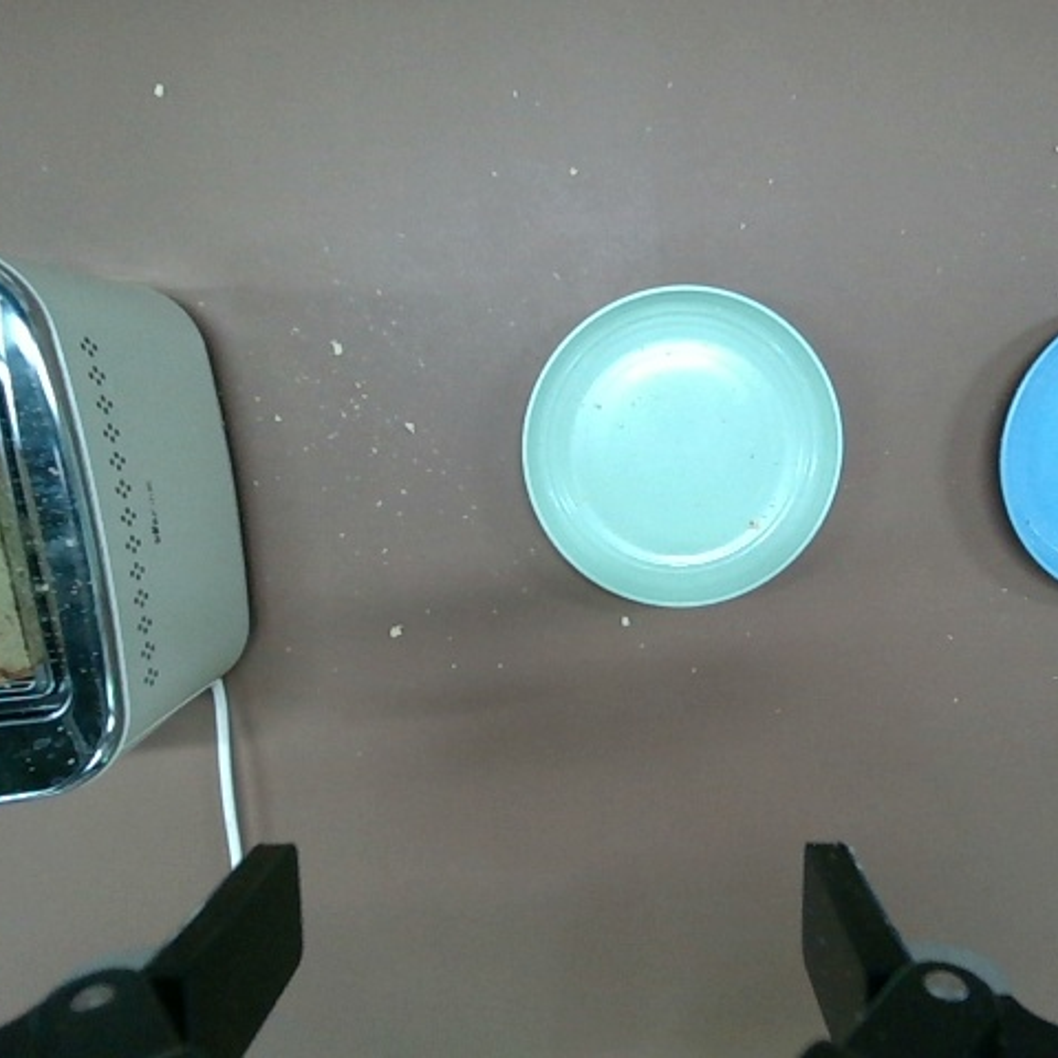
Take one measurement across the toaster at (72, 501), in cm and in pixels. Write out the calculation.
Real size ≈ 24.0 cm
Edge pixels: (72, 274), (72, 787)
Size in pixels = 787 - 274 = 513 px
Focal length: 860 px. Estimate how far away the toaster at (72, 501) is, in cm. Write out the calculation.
Depth = focal length · real size / size in pixels = 860 · 24.0 / 513 = 40.2 cm
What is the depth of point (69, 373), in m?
0.37
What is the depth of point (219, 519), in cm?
50.6
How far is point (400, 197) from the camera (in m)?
0.52
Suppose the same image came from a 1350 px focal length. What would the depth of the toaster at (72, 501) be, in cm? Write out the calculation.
Depth = focal length · real size / size in pixels = 1350 · 24.0 / 513 = 63.2 cm
